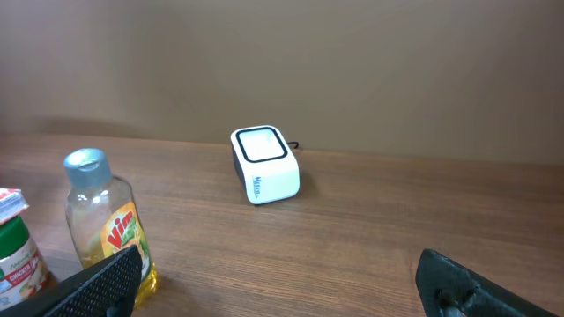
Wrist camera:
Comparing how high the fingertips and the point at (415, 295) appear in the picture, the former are higher.
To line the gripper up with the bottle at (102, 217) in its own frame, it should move 0.153 m left and 0.077 m down.
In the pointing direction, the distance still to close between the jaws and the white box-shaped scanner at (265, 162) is 0.330 m.
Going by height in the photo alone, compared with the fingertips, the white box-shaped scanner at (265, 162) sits higher.
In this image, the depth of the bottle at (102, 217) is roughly 0.244 m.
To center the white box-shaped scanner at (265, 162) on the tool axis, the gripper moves 0.023 m left and 0.120 m down.
